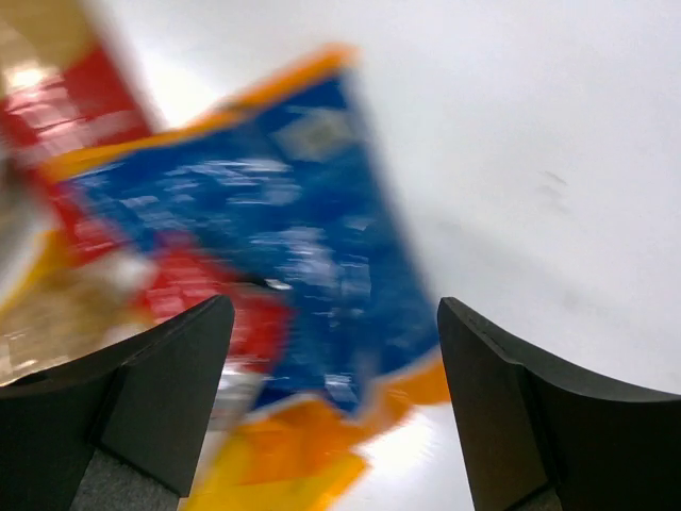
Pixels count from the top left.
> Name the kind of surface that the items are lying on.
A smooth white surface.
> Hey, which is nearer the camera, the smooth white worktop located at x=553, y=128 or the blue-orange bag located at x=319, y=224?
the blue-orange bag
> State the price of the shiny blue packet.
I can't tell the packet's price from the photo.
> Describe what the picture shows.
A blurry close-up shows a shiny blue and orange packet beside other red, yellow and brownish packaging on a white surface, with two dark gripper fingers in the foreground.
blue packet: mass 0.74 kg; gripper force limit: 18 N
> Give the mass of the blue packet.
The blue packet's mass is given as 0.74 kg.
